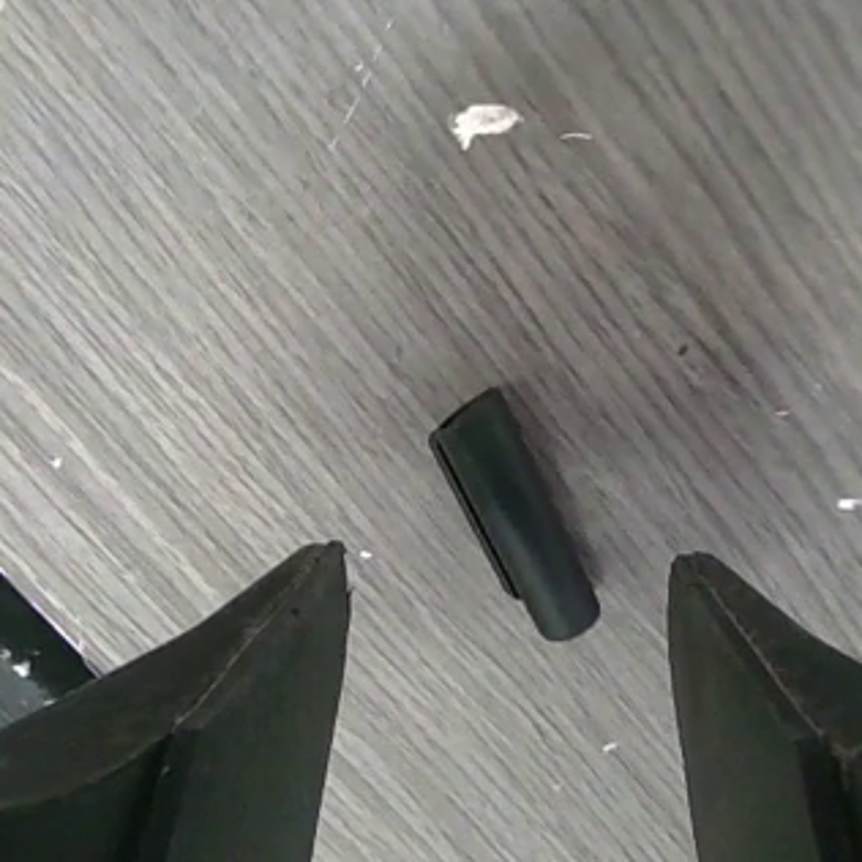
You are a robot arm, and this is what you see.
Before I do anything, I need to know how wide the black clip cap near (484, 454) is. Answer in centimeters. Approximately 1.3 cm.
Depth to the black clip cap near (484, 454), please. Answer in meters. It's about 0.160 m away.
